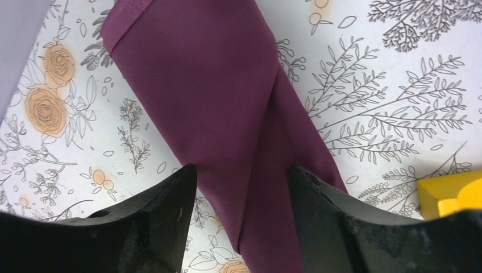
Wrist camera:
What distance along the pointing axis separates the jaws from the thin cloth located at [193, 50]?

about 4.5 cm

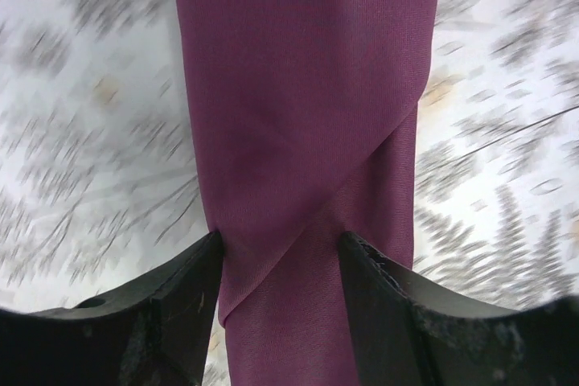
What distance along the pointing axis separates the jaws from the thin cloth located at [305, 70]?

about 4.0 cm

